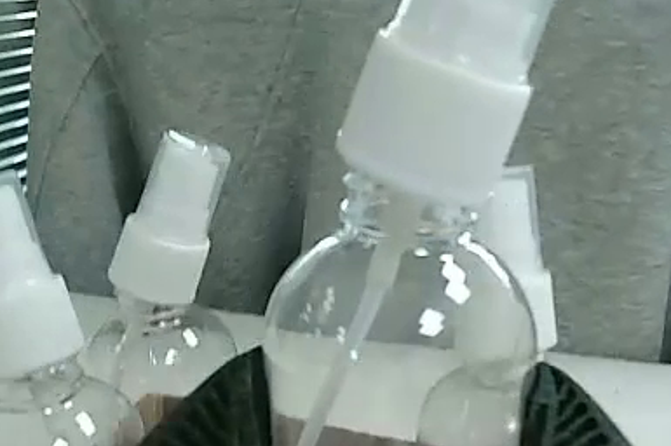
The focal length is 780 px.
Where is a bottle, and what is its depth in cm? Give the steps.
Position in the image: (164, 344)
Opposite edges: (144, 413), (217, 146)
Size in the image = sqrt((217 - 144)^2 + (413 - 146)^2) = 277 px
True size: about 6.8 cm
Depth = focal length * true size / size in the image = 780 * 6.8 / 277 = 19.1 cm
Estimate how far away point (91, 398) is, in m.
0.172
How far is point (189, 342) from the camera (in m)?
0.203
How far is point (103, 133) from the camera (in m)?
0.412
